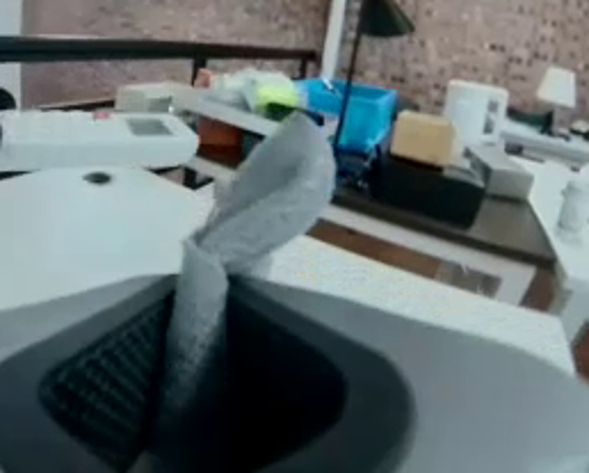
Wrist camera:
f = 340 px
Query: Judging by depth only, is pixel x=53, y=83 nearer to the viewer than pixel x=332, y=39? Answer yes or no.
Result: No
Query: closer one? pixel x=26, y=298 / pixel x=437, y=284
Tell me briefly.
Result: Pixel x=26, y=298 sits closer.
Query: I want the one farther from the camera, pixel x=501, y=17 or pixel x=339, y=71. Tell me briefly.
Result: Pixel x=339, y=71 is more distant.
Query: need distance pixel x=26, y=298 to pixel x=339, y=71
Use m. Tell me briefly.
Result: Around 2.71 m.
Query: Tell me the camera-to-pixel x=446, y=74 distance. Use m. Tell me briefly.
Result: Close to 2.26 m.
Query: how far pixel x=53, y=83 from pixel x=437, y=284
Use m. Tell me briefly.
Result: I'd say 5.56 m.
